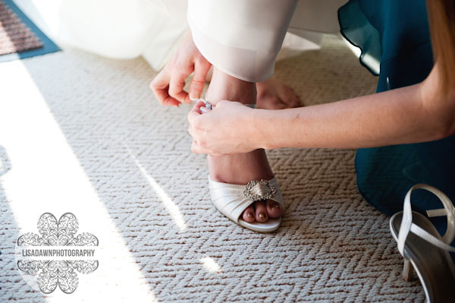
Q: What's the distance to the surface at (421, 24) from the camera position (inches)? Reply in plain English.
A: I'd say 31 inches.
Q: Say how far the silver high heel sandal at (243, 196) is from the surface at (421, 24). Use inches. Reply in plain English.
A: I'd say 12 inches.
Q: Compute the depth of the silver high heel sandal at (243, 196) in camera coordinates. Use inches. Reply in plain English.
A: Roughly 35 inches from the viewpoint.
